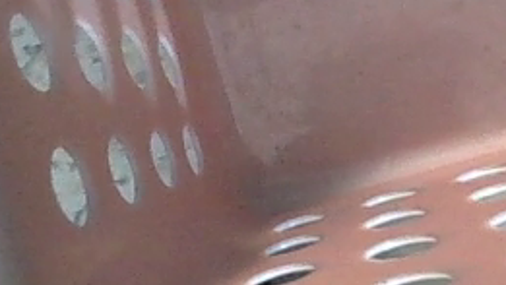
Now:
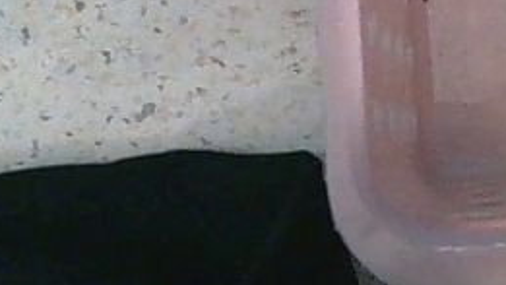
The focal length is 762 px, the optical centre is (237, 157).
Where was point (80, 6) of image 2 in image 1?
out of view
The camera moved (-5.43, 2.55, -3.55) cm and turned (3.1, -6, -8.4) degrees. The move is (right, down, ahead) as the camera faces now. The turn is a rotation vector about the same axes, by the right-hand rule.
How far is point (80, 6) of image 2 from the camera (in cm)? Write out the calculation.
Same point in image 1: out of view, so can't triangulate
Depth by eye ≈ 22.6 cm
